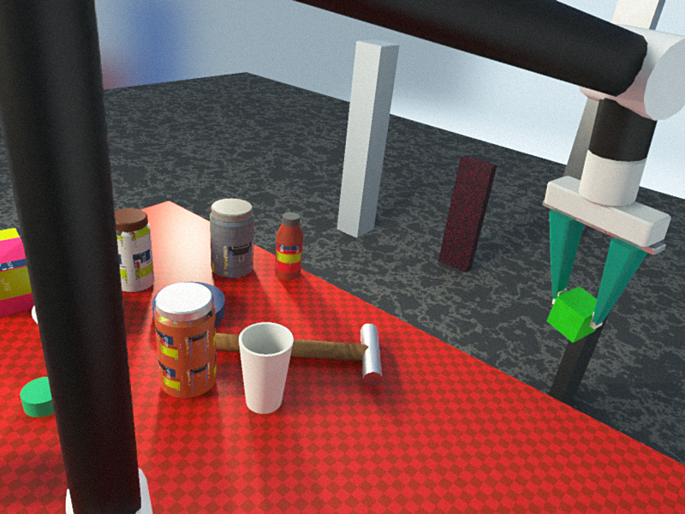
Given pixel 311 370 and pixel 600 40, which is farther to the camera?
pixel 311 370

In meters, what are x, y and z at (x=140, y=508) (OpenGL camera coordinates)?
(-0.160, -0.199, -0.433)

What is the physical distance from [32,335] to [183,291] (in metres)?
0.281

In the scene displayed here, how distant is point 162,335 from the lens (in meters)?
0.658

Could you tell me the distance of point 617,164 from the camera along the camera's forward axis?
47.0 centimetres

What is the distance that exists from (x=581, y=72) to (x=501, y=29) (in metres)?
0.092

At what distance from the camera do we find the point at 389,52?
271.0 cm

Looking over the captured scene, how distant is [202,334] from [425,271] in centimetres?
231.9

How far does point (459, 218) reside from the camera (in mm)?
2837

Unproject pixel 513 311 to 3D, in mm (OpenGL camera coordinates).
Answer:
(827, -263, -2642)

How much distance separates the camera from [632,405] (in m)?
2.138

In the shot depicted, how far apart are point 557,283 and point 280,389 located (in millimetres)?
353

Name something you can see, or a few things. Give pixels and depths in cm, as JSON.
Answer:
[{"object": "jar", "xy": [231, 238], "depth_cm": 91.9}, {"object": "bottle", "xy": [288, 248], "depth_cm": 94.7}, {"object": "cup", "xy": [265, 367], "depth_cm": 64.9}, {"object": "cylinder", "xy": [37, 398], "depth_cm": 65.3}]

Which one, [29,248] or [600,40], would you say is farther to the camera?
[600,40]

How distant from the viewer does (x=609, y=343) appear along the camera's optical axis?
8.171ft

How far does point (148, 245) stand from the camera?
2.872ft

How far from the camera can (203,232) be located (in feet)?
3.621
